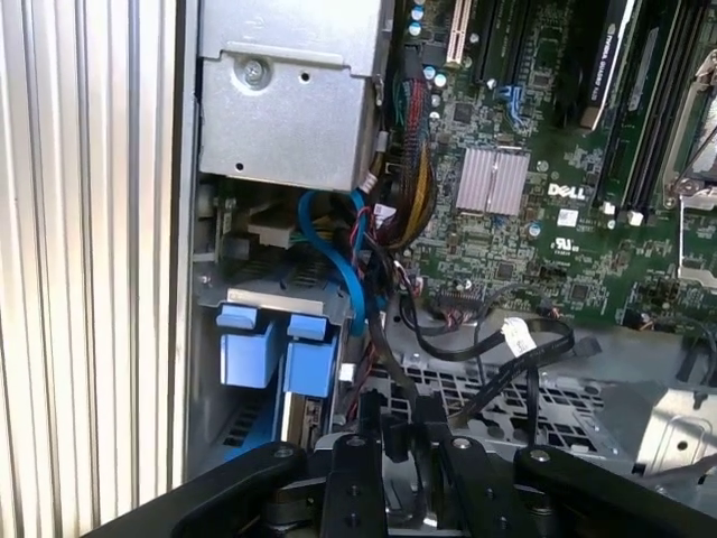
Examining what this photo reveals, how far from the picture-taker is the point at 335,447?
0.111 m

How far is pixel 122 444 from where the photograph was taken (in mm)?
214

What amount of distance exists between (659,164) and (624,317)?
113 millimetres

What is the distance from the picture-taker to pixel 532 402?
276mm

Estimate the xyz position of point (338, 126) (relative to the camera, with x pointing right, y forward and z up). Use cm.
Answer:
(-0.8, 17.0, 5.7)

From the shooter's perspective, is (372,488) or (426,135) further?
(426,135)

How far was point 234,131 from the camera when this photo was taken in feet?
0.566

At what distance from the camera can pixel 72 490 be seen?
22.4 cm

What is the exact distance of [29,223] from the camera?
181 mm

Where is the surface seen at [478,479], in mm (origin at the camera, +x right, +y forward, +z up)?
(25, 92, -43)

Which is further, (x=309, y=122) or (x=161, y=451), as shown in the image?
(x=161, y=451)

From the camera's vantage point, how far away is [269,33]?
0.530ft

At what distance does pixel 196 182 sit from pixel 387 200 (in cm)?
14.5

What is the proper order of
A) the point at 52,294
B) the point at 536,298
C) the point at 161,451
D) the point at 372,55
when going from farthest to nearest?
the point at 536,298
the point at 161,451
the point at 52,294
the point at 372,55

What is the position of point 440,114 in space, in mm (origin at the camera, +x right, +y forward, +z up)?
(55, 299, 108)

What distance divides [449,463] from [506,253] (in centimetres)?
24.4

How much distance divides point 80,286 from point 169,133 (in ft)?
0.256

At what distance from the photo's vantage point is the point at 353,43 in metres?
0.161

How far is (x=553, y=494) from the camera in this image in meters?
0.094

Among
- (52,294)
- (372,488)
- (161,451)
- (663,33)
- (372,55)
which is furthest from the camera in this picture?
(663,33)

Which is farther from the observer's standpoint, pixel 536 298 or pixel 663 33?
pixel 536 298

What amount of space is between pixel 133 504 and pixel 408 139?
0.238 meters

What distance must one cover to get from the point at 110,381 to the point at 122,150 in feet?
0.346
